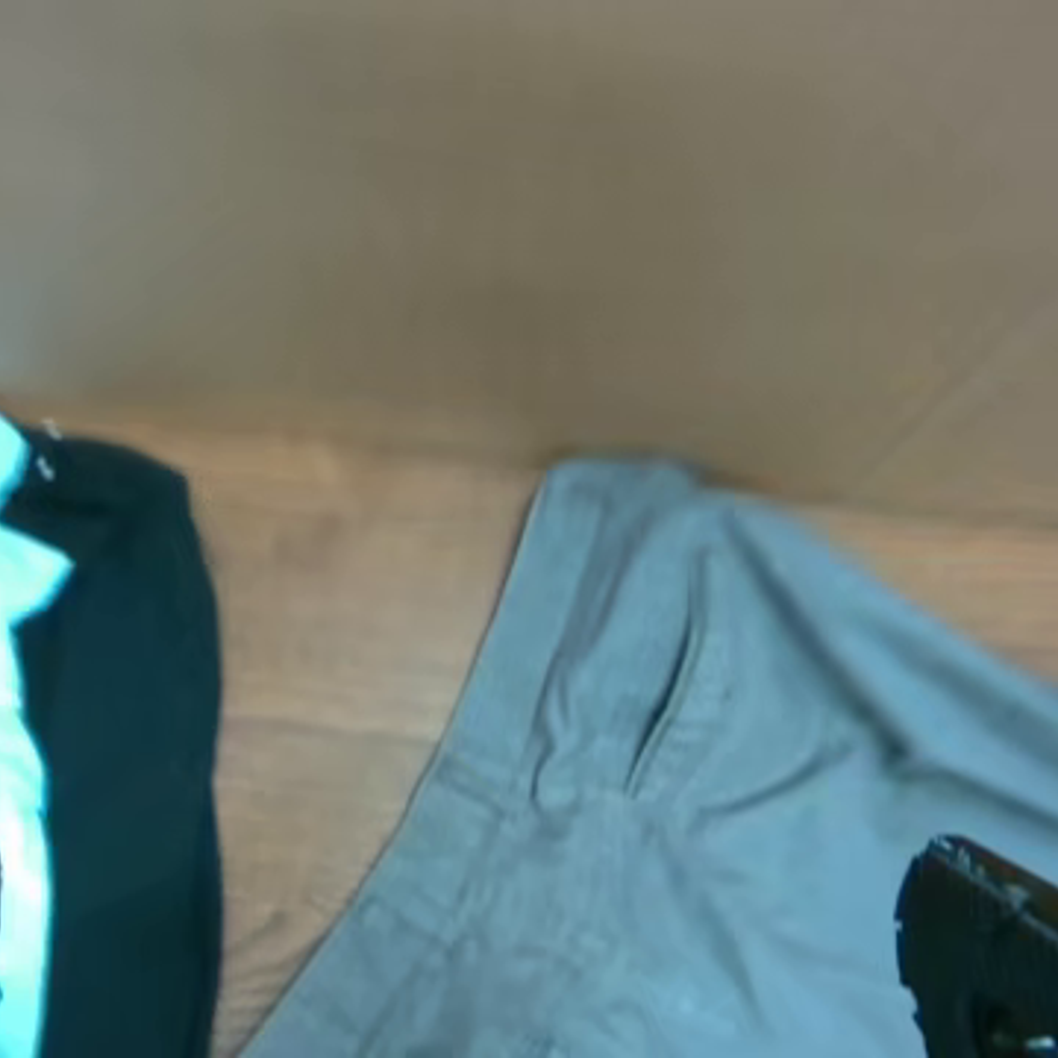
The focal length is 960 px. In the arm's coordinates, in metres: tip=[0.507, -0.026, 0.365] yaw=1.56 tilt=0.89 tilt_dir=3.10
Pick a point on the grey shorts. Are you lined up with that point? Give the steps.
Grey shorts: pixel (730, 730)
Spot straight below the gripper: (415, 952)
Error right in the picture ≈ 0.159 m
Error up in the picture ≈ 0.106 m
Picture right, in the arm's axes = (cos(yaw), sin(yaw)) = (cos(1.56), sin(1.56)) = (0.011, 1.000)
Picture up, in the arm's axes = (-sin(yaw), cos(yaw)) = (-1.000, 0.011)
Move = error right * picture right + error up * picture up = 0.159 * (0.011, 1.000) + 0.106 * (-1.000, 0.011) = (-0.104, 0.160) m
Goal = tip + move = (0.507, -0.026) + (-0.104, 0.160) = (0.403, 0.134) m
Length of the move = sqrt((-0.104)^2 + 0.160^2) = 0.191 m
Lined up (within 0.02 m)? 0.191 >= 0.02, so no
